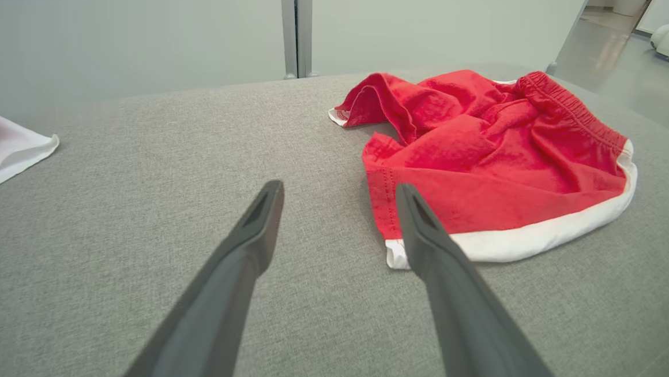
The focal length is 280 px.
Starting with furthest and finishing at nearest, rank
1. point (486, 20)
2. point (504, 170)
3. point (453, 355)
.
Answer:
point (486, 20) → point (504, 170) → point (453, 355)

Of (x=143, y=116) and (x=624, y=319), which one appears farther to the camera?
(x=143, y=116)

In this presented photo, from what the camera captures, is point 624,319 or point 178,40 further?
point 178,40

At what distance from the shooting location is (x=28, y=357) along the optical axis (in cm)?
14.1

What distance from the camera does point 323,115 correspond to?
1.084 feet

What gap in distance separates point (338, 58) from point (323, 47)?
0.183 ft

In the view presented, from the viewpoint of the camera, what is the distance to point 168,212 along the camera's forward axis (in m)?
0.21

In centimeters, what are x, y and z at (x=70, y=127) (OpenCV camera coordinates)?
(-29.3, -6.7, 29.4)

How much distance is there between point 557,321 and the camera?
0.618 ft

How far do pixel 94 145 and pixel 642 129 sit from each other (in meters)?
0.70

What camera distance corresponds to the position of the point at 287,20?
682mm

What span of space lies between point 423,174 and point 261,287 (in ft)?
0.45

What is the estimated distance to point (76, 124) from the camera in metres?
0.30

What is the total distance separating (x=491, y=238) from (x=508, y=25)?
101.0 cm

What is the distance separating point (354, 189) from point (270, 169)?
78mm

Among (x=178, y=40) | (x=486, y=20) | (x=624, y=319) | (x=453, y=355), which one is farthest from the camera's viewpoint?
(x=486, y=20)

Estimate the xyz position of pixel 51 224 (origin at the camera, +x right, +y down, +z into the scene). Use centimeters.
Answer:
(-21.0, 2.7, 19.8)

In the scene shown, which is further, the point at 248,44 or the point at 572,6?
the point at 572,6

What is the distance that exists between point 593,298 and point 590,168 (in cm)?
12.8

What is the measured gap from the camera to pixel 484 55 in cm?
94.9

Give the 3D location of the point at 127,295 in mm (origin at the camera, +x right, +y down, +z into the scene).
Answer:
(-126, 66, 169)

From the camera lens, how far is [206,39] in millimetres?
646

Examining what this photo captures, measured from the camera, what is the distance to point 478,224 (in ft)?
0.69
